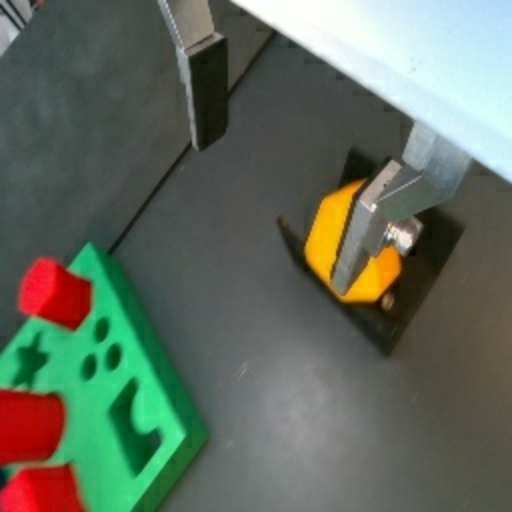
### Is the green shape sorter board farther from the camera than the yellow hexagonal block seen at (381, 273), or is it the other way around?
the green shape sorter board

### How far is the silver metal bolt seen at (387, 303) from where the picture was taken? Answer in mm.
292 mm

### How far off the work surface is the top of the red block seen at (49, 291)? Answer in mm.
101 mm

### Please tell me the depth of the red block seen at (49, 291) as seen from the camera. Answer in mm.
316 mm

